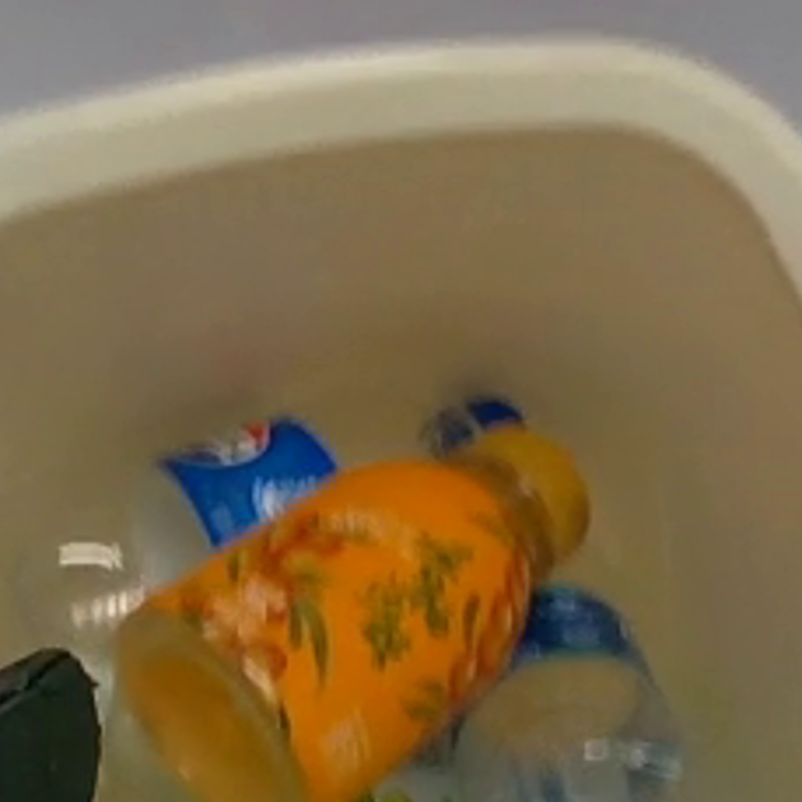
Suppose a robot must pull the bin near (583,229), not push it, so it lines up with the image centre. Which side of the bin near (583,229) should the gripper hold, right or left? left
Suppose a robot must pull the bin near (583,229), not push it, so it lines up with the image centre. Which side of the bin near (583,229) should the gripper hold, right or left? left
